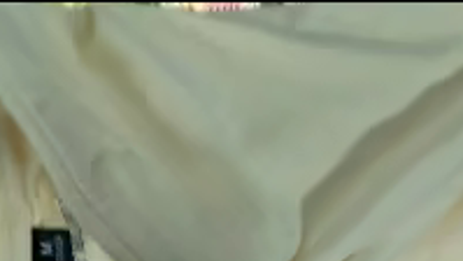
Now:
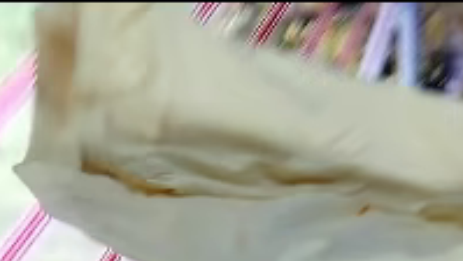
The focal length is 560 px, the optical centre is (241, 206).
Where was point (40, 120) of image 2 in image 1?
out of view
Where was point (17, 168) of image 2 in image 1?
out of view
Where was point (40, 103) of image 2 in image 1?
out of view
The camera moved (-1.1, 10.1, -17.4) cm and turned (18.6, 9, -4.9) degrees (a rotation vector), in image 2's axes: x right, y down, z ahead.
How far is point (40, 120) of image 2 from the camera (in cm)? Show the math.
Same point in image 1: out of view, so can't triangulate
Depth by eye: about 37.2 cm
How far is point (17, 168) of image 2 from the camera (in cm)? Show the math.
Same point in image 1: out of view, so can't triangulate
Depth by eye: about 36.7 cm
